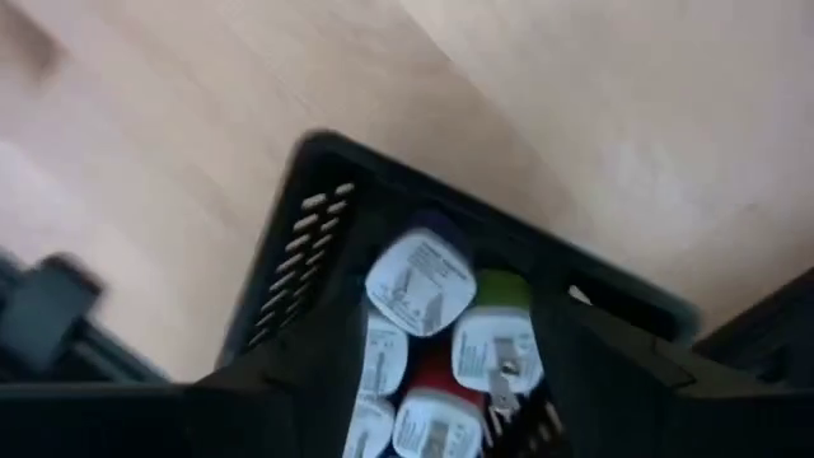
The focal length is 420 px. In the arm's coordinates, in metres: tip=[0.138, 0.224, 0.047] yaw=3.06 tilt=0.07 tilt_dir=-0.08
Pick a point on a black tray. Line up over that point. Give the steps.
Black tray: at (305, 242)
Going straight down, the gripper lands at: (448, 289)
Gap right in the picture ~ -0.043 m
Gap up in the picture ~ 0.009 m
Picture right, in the arm's axes = (cos(yaw), sin(yaw)) = (cos(3.06), sin(3.06)) = (-0.997, 0.082)
Picture up, in the arm's axes = (-sin(yaw), cos(yaw)) = (-0.082, -0.997)
Move = gap right * picture right + gap up * picture up = -0.043 * (-0.997, 0.082) + 0.009 * (-0.082, -0.997) = (0.042, -0.012) m
New position = tip + move = (0.138, 0.224) + (0.042, -0.012) = (0.180, 0.212) m
Length of the move = sqrt(0.042**2 + (-0.012)**2) = 0.044 m
Lined up to begin with (within 0.02 m)? 0.044 >= 0.02, so no
